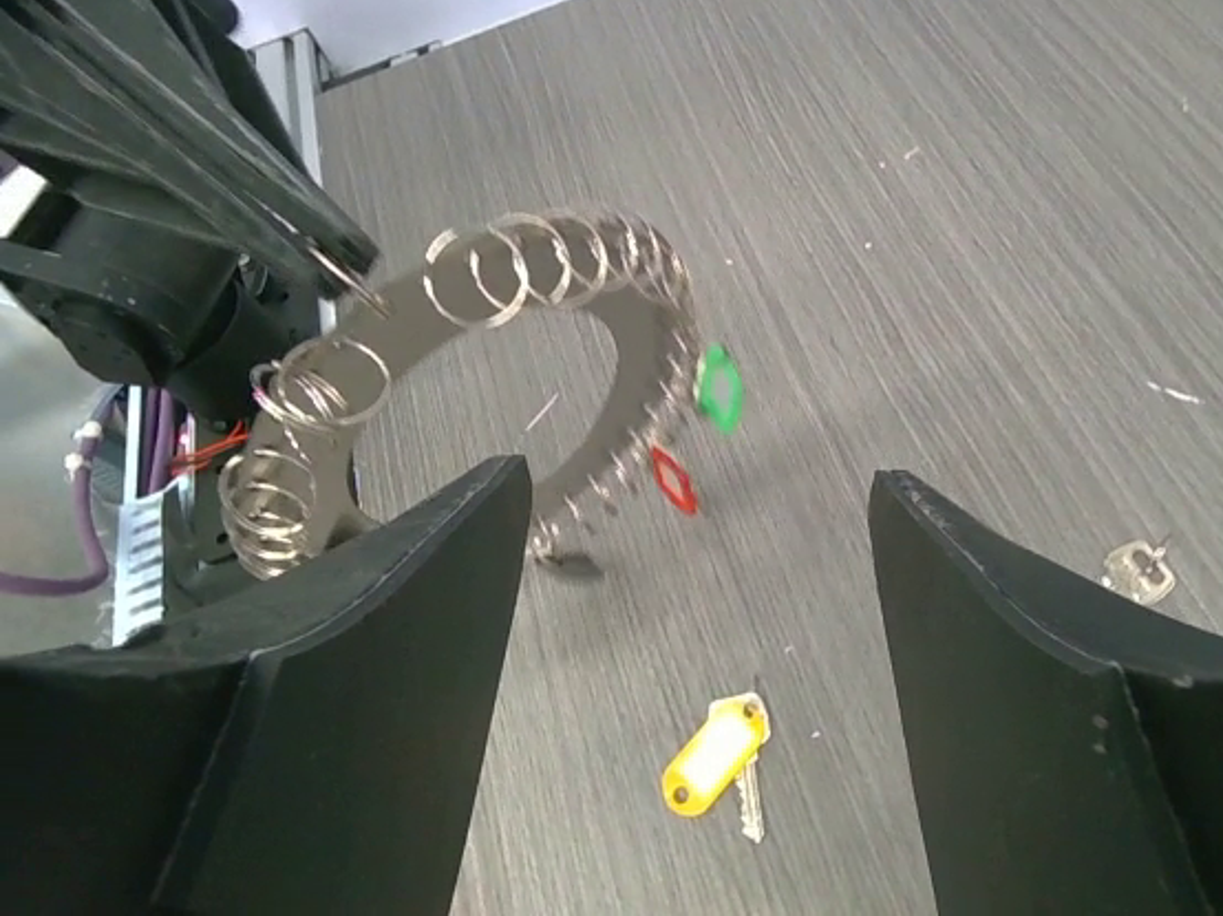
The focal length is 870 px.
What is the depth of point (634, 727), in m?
0.346
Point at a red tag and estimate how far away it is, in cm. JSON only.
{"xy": [685, 497], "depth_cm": 38.8}
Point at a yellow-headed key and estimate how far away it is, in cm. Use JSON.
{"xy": [734, 733], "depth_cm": 33.3}
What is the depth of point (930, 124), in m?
0.479
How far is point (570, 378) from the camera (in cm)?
43.7
